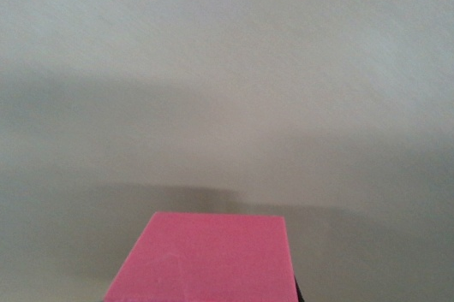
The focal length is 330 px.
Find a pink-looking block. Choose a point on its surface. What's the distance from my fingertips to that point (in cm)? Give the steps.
Where the fingertips would meet: at (214, 295), depth: about 16.4 cm
Pink-looking block: at (201, 298), depth: about 10.5 cm
Ahead = object depth - fingertip depth = 10.5 - 16.4 = -5.9 cm
Right of the fingertips: about 0.0 cm
Down from the fingertips: about -2.2 cm
Straight-line distance = sqrt(ahead^2 + right^2 + down^2) = sqrt((-5.9)^2 + 0.0^2 + (-2.2)^2) = 6.3 cm
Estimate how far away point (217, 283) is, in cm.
11.1
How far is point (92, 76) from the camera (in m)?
0.193
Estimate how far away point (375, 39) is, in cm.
18.0
